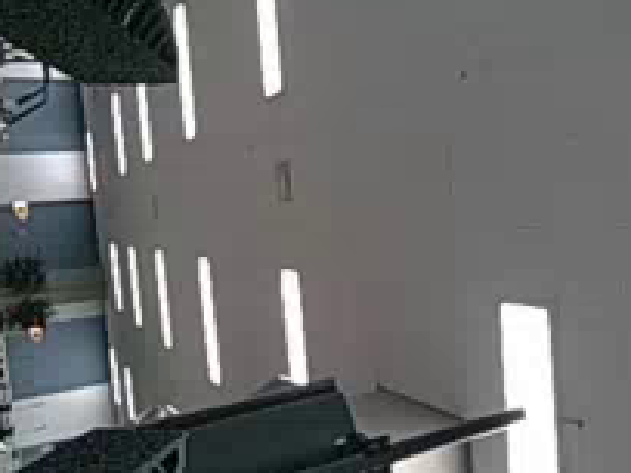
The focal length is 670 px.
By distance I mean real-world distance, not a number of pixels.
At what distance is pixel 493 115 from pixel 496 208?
34.5 cm

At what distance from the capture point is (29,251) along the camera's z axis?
594.94 inches

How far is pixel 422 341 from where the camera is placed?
307.2cm

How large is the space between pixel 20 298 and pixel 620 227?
48.599ft

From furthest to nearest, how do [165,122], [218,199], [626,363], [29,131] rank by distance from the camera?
[29,131] > [165,122] > [218,199] > [626,363]

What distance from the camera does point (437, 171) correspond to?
282.7 centimetres

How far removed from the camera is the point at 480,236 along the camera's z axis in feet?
8.410

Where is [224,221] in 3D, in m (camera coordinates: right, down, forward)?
(-0.766, -0.133, 6.090)

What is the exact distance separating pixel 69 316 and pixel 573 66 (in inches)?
581.55

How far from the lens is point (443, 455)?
2.748m

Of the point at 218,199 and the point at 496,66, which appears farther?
the point at 218,199

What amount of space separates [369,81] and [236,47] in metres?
2.242

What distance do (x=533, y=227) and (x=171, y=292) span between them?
671.7 cm

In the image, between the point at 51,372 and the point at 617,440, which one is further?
the point at 51,372

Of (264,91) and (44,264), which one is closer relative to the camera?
(264,91)

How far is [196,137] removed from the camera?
6.732 m

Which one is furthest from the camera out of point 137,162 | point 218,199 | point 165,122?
point 137,162

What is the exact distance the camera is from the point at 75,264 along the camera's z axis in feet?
50.489

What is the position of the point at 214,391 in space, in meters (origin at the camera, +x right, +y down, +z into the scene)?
(-0.975, 1.554, 6.951)

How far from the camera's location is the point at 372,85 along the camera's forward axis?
330.5cm

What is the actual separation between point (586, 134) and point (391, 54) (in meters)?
1.319

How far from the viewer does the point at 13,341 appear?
49.136 ft

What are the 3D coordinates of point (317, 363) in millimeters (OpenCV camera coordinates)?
(23, 811, 4335)
